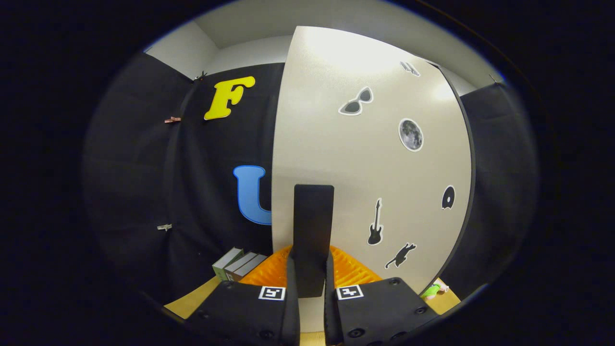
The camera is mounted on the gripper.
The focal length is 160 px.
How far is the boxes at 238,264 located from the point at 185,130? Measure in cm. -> approx 83.8 cm
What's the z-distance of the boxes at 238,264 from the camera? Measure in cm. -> It's roughly 38.9 cm from the lens.
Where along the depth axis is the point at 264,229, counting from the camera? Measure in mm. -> Looks like 680 mm.
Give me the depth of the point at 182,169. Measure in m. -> The camera is 0.653 m from the point at 182,169.
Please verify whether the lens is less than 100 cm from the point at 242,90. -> Yes.
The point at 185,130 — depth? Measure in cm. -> Roughly 64.2 cm from the viewpoint.
